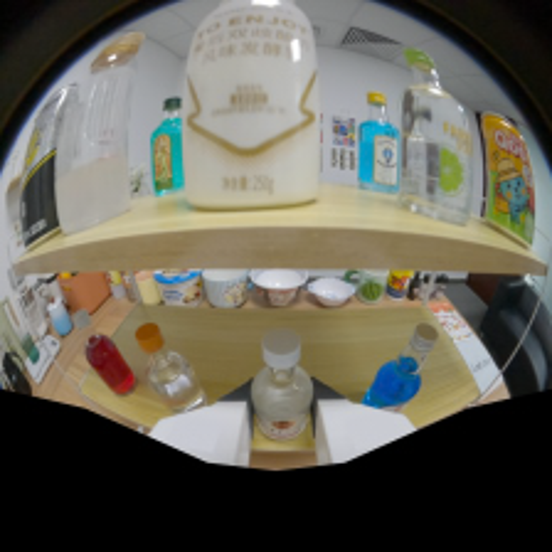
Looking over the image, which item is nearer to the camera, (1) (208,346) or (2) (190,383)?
(2) (190,383)

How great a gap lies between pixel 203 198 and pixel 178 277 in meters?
0.493

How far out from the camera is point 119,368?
0.493ft

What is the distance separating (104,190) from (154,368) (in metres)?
0.117

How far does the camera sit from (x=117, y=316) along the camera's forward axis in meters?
0.510

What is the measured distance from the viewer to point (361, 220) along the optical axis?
53 mm

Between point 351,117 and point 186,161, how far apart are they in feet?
6.601

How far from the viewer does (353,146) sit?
1517mm

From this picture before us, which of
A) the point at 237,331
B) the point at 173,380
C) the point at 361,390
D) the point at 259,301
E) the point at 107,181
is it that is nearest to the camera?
the point at 107,181

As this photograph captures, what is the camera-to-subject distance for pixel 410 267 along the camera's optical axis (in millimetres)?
50

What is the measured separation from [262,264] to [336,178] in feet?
6.232

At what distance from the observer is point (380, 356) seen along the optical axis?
21.5 cm

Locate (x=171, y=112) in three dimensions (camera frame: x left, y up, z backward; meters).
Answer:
(0.098, 0.155, -0.135)

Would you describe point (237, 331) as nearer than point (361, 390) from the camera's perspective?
No

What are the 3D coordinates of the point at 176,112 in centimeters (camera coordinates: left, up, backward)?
(9.4, 15.5, -13.8)

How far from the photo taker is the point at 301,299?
23.78 inches

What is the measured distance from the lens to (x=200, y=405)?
15.0cm

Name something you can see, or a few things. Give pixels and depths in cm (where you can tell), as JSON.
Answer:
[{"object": "blue bottle", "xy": [380, 146], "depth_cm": 13.1}, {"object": "orange stopper", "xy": [149, 336], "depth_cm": 11.4}, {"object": "grey cap", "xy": [282, 348]}, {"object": "wooden shelf", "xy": [284, 235], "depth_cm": 4.7}, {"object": "small turquoise bottle", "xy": [166, 149], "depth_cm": 14.2}, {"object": "light wooden counter", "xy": [223, 331], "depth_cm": 26.1}]
